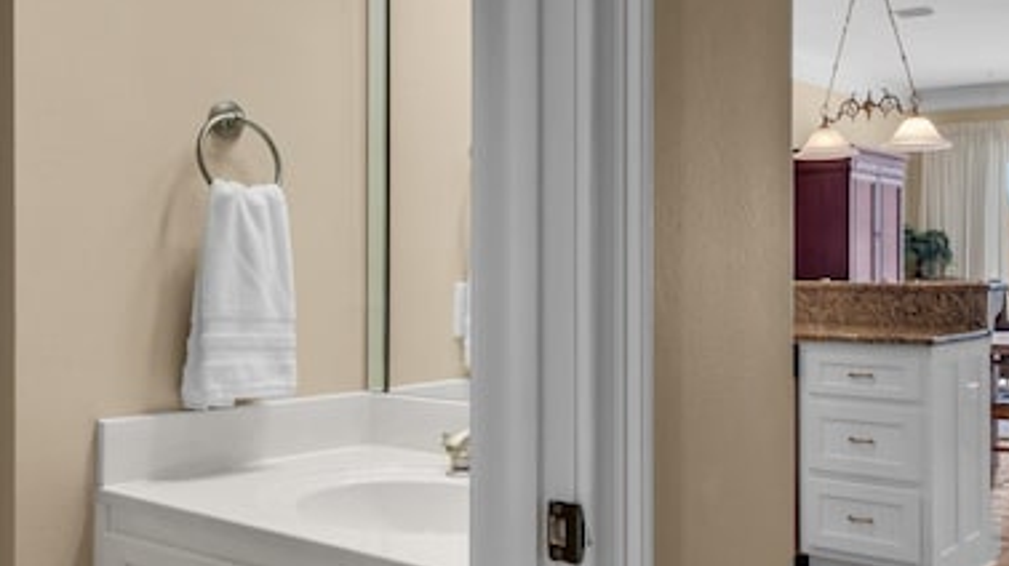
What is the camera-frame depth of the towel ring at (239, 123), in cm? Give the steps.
Opposite edges: (194, 149), (280, 149)
Real size across the line of sight ≈ 16.2 cm
Size in pixels = 280 - 194 = 86 px
Focal length ≈ 1020 px
Distance = focal length · real size / size in pixels = 1020 · 16.2 / 86 = 192.1 cm
